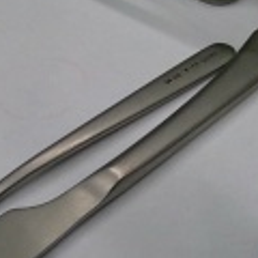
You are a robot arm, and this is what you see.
**How far away does the fork seen at [78, 143] sit from the point where this was shot?
Options: 17.2 cm | 34.6 cm**
17.2 cm

**What's the depth of the point at [128, 241] in this frame?
Options: 8.1 cm | 14.6 cm**
14.6 cm

**Estimate depth: the point at [39, 237].
Options: 7.9 cm | 4.3 cm | 2.3 cm | 14.4 cm**
14.4 cm

**Need depth of the point at [203, 196] from the camera.
Options: 15.8 cm | 10.9 cm**
15.8 cm

